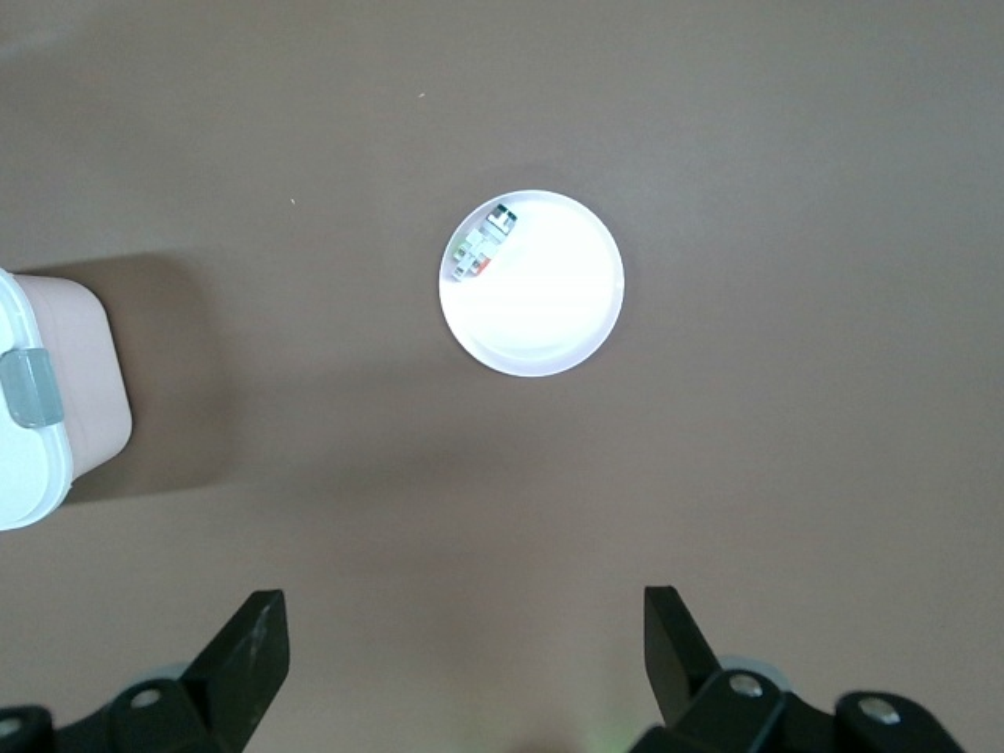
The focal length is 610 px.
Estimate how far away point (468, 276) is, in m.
0.618
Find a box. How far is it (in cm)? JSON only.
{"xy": [32, 391], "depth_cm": 49.6}
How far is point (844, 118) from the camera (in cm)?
58.9
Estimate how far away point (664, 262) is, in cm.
61.9
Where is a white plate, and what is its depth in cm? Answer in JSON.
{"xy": [543, 298], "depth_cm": 62.5}
